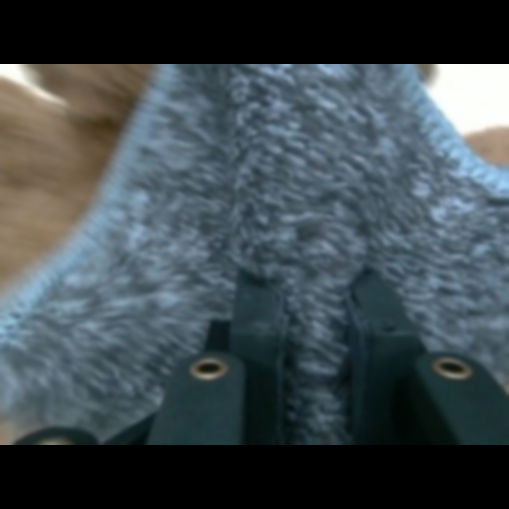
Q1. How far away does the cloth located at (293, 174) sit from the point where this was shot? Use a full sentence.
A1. Along the camera's viewing axis, the cloth located at (293, 174) is 91 mm out.

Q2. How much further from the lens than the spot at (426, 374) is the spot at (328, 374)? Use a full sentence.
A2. The additional distance from the camera to the spot at (328, 374), beyond the spot at (426, 374), is 20 mm.

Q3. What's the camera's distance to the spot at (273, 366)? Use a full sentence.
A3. The spot at (273, 366) lies at roughly 79 mm from the camera.

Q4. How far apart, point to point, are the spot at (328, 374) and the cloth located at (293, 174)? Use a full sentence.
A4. Measured in 3D, the distance from the spot at (328, 374) to the cloth located at (293, 174) is 40 mm.

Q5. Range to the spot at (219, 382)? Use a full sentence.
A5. The camera sees the spot at (219, 382) at a depth of 69 mm.

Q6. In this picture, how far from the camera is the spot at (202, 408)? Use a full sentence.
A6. The distance from the camera to the spot at (202, 408) is 63 mm.

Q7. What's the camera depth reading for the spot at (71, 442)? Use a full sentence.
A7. As far as I can tell, the spot at (71, 442) is 61 mm from the camera.

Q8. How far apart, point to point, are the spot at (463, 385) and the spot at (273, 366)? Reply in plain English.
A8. Straight-line distance, the spot at (463, 385) to the spot at (273, 366): 31 mm.

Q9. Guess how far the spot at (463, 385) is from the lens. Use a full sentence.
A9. The estimated depth of the spot at (463, 385) from the camera is 67 mm.

